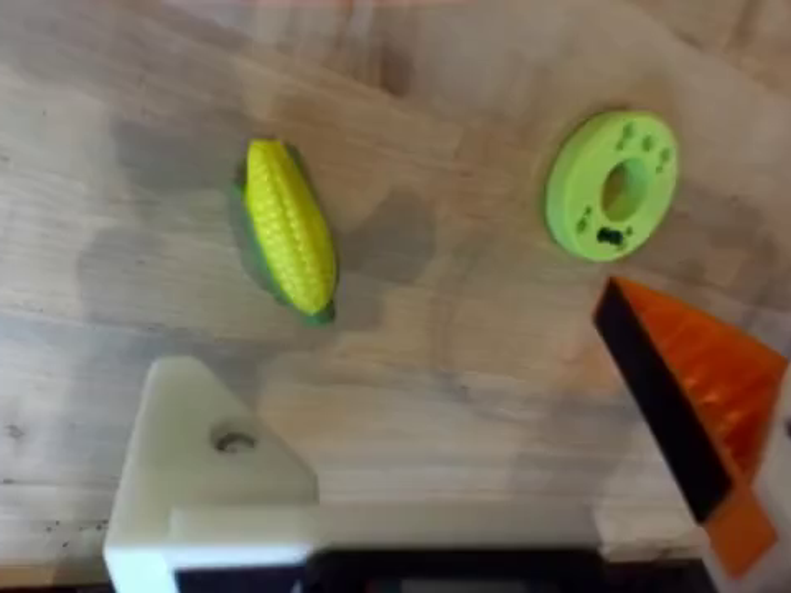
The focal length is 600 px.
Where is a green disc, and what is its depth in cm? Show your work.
Pixel: (610, 183)
Edge pixels: (577, 254), (647, 114)
Apparent size = √((647 − 577)² + (254 − 114)²) = 157 px
Physical size ≈ 8.9 cm
Depth = focal length × physical size ÷ apparent size = 600 × 8.9 ÷ 157 = 34.0 cm
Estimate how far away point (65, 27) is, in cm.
24.1
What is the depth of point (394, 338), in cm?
34.6
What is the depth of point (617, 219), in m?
0.363
